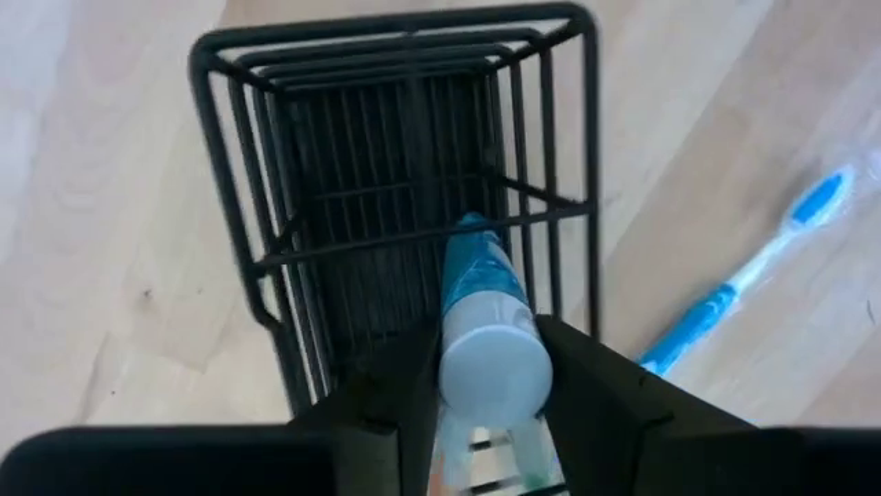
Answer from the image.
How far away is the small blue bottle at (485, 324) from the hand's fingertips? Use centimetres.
The gap between the jaw tips and the small blue bottle at (485, 324) is about 2.7 cm.
